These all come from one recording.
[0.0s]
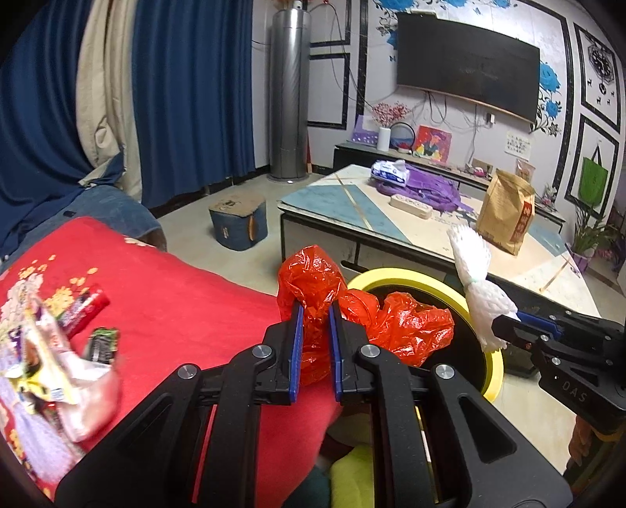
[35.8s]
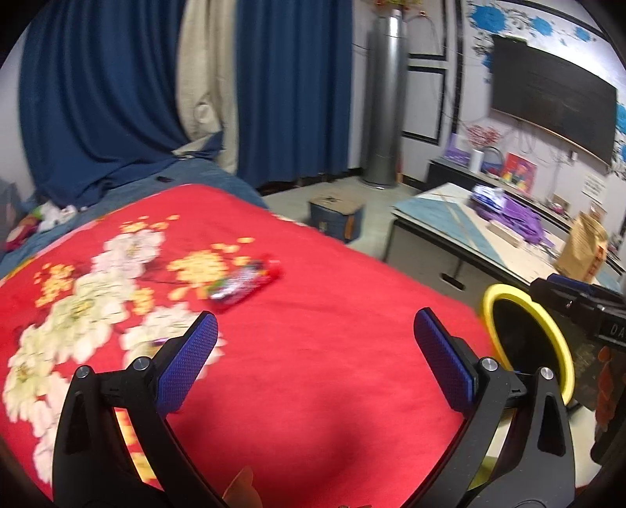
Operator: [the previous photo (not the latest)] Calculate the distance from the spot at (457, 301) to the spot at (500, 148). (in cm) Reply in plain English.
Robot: About 188.1 cm apart.
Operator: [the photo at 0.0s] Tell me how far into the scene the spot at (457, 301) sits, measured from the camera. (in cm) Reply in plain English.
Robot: The spot at (457, 301) sits about 35.5 cm away.
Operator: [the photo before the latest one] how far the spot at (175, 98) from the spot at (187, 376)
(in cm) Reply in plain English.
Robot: 195.3 cm or so.
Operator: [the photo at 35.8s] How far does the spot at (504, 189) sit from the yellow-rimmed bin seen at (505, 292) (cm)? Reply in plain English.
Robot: Roughly 151.9 cm.
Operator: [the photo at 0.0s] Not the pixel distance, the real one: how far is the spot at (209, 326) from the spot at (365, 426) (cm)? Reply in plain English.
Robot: roughly 24.9 cm
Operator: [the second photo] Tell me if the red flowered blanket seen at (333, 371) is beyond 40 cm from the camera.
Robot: No
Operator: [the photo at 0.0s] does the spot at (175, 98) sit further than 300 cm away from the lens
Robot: No
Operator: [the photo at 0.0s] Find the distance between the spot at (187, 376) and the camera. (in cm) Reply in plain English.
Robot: 6.1 cm or so.
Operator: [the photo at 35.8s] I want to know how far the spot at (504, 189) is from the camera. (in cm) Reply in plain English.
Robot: Close to 131.2 cm.
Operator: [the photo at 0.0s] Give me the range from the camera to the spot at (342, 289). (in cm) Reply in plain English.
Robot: It's about 12.3 cm away.
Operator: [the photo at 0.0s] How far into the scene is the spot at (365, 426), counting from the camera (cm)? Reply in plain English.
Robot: 26.3 cm, roughly.
